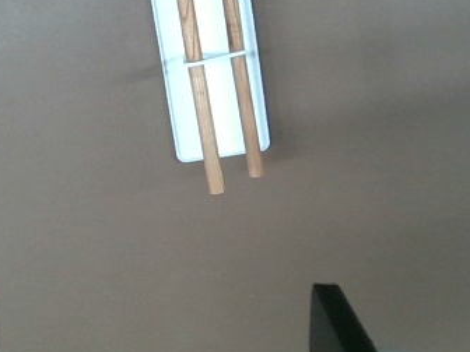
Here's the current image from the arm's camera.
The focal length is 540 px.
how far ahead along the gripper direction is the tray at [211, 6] 42.3 cm ahead.
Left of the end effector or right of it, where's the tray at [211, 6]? The answer is right.
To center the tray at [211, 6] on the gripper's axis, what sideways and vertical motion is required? You'd move 3.7 cm to the right and 13.5 cm up.
